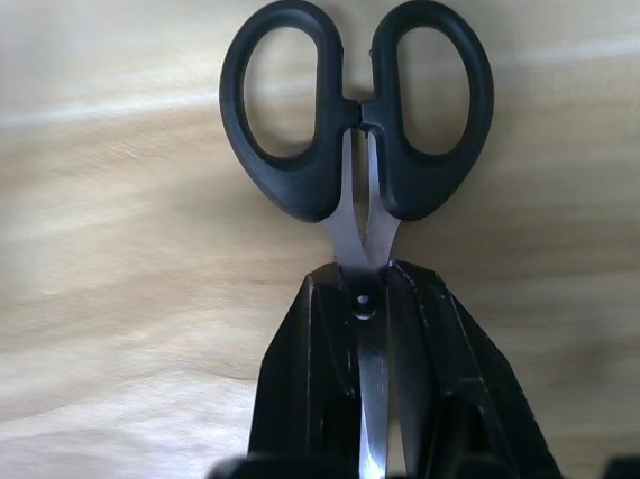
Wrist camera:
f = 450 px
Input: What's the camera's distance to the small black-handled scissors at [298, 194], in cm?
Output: Approximately 9.8 cm
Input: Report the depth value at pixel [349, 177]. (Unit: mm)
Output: Approximately 99 mm
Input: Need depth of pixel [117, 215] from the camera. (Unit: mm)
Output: Approximately 118 mm
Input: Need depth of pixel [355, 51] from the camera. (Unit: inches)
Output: Approximately 4.4 in
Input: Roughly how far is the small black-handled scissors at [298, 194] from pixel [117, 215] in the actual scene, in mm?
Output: Approximately 53 mm
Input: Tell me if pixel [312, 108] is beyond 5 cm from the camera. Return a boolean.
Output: True
